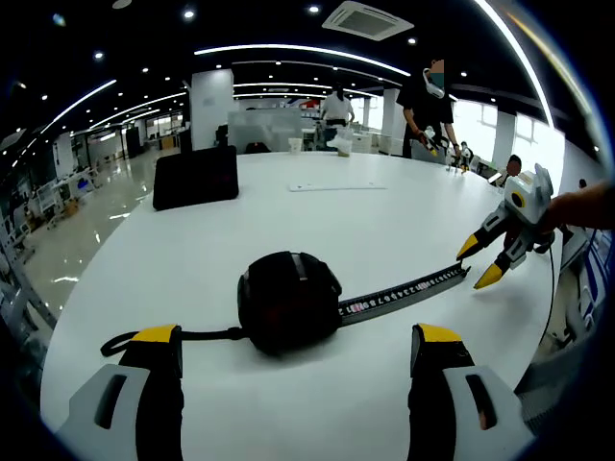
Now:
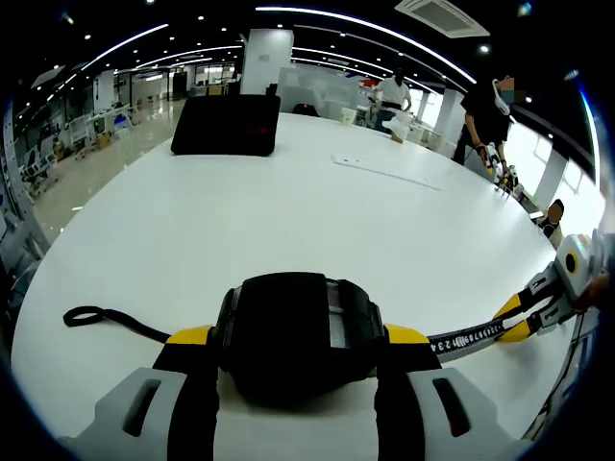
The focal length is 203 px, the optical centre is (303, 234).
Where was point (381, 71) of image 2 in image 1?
[321, 89]
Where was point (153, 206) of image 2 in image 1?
[154, 255]
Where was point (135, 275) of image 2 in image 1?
[158, 306]
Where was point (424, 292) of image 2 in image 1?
[380, 267]
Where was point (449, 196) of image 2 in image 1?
[397, 191]
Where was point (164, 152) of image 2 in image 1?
[146, 209]
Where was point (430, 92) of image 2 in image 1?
[371, 97]
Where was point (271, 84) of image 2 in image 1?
[220, 126]
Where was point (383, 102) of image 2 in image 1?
[327, 120]
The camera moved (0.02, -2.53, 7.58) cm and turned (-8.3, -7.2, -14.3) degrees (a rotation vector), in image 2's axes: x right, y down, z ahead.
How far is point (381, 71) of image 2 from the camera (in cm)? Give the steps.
Match in image 1: (321, 89)
Lens distortion: too large to triangulate
Estimated depth: about 444.3 cm
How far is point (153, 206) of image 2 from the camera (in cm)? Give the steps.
Match in image 1: (154, 255)
Lens distortion: too large to triangulate
Estimated depth: about 22.7 cm
